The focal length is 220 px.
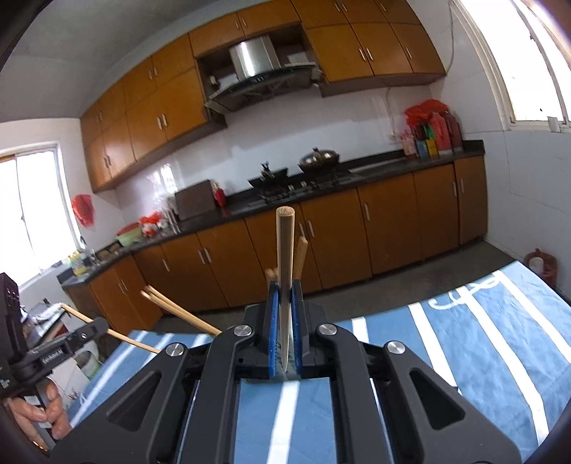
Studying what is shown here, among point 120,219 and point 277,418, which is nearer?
point 277,418

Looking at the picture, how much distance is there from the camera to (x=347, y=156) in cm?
180.5

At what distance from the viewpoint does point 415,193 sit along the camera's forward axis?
4.261 feet

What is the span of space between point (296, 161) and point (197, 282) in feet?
4.329

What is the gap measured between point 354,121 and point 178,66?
5.299ft

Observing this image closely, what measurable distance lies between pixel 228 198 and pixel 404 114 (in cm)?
184.5

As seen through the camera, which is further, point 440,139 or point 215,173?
point 215,173

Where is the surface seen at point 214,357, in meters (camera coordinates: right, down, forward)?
(-0.024, 0.042, 0.063)

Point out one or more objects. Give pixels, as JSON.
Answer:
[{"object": "tablecloth", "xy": [464, 338]}]

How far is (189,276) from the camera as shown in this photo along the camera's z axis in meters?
1.638

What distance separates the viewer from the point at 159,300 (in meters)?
0.244

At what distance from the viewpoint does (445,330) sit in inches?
12.15

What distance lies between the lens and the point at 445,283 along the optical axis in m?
1.193

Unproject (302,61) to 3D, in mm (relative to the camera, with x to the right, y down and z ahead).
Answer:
(158, -1550, 1563)

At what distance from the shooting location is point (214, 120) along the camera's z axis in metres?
1.555

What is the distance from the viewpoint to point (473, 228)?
1.314 meters

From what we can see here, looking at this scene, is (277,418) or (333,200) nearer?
(277,418)

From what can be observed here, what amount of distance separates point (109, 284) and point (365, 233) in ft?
6.493
